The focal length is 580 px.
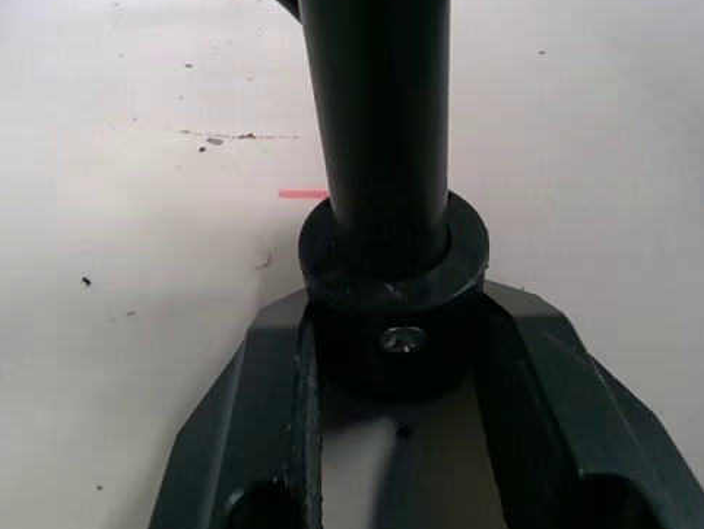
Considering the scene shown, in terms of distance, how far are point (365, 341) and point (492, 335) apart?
18 mm

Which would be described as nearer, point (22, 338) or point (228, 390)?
point (228, 390)

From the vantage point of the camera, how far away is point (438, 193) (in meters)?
0.075

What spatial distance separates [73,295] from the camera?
112 millimetres

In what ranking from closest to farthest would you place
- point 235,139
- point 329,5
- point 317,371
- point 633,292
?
point 329,5 < point 317,371 < point 633,292 < point 235,139

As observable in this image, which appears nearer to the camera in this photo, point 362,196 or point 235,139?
point 362,196

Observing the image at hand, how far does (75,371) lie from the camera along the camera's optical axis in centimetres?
10.2

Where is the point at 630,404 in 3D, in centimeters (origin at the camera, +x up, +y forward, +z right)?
(-1.6, 6.6, 3.2)

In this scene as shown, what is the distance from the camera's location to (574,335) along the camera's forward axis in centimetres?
7.3

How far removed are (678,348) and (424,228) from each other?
57 millimetres

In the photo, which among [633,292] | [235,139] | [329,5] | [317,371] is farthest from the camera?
[235,139]

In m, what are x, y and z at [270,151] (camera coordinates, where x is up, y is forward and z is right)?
(0.027, 0.135, -0.019)

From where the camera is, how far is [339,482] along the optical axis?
9.0cm

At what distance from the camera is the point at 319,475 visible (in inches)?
3.03

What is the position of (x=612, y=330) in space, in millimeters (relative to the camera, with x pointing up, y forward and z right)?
(-12, 104, 46)

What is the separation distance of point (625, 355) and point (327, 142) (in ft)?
0.216

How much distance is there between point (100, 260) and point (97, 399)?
3.1 centimetres

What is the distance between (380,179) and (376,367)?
1.14 inches

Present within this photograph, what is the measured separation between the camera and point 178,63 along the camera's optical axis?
0.158 m

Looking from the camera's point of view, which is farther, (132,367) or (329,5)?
(132,367)

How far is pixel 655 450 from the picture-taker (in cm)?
6.3

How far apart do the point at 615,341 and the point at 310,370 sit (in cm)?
5.9

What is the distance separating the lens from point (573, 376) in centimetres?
6.7
